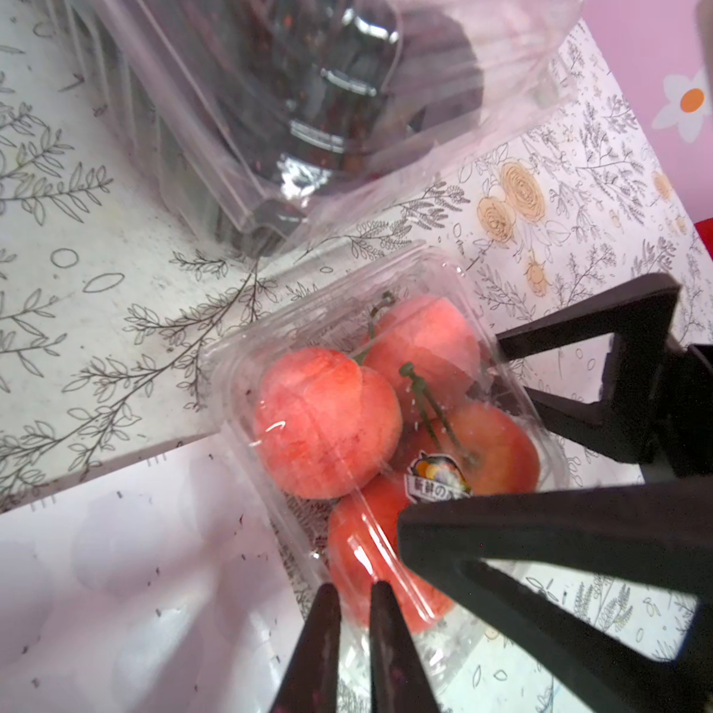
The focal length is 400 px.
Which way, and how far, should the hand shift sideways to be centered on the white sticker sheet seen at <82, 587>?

66 mm to the left

